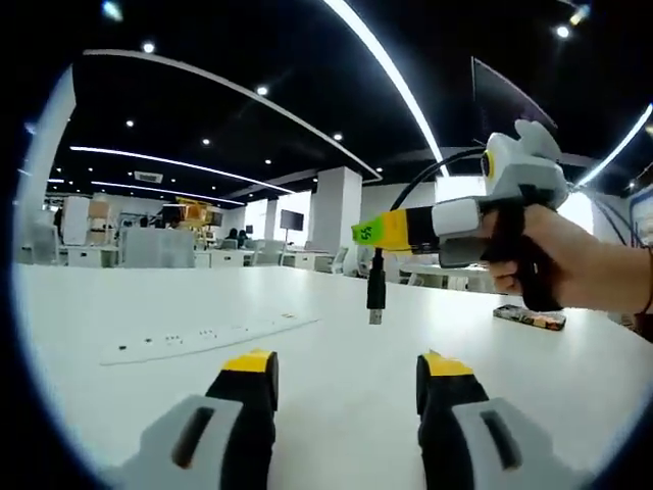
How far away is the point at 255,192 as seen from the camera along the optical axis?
5.72m

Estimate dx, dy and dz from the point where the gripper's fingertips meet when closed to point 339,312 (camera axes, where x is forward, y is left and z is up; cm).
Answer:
(22.7, 0.4, -5.4)

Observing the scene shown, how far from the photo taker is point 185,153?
3530 mm

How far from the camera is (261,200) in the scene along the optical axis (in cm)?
607.2

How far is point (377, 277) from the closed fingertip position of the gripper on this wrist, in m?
0.06

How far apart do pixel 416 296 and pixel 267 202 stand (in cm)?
628.5

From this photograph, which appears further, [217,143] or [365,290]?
[217,143]

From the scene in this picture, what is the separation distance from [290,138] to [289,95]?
3.770 feet

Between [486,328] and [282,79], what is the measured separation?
309.5 centimetres

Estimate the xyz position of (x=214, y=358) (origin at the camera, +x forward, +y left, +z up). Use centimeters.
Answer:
(15.3, 11.8, -9.9)

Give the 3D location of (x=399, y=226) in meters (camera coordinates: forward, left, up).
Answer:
(0.149, -0.040, 0.018)

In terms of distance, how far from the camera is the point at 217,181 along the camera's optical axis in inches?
199.29

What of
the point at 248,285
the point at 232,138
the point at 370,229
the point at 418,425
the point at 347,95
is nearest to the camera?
the point at 418,425

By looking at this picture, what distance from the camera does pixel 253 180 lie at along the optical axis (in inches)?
203.57

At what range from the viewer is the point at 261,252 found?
2.39 meters

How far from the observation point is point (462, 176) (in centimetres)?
401.2

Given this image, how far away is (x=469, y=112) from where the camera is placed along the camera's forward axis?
2.19 m

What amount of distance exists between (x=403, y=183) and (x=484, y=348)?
550.5 centimetres

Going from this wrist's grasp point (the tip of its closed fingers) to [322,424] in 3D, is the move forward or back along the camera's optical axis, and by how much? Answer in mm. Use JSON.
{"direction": "back", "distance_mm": 24}

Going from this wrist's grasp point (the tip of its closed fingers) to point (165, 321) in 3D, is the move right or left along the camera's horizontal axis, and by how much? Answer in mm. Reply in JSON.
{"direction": "left", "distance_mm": 228}

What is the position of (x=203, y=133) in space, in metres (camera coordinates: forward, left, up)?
(2.950, 2.619, 2.208)

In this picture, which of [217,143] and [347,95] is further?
[217,143]

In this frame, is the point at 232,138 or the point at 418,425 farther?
the point at 232,138

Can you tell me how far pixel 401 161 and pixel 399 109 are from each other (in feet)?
5.53

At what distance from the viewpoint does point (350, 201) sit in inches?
172.84

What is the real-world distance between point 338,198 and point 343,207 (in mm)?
229

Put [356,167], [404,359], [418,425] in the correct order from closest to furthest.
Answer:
[418,425]
[404,359]
[356,167]
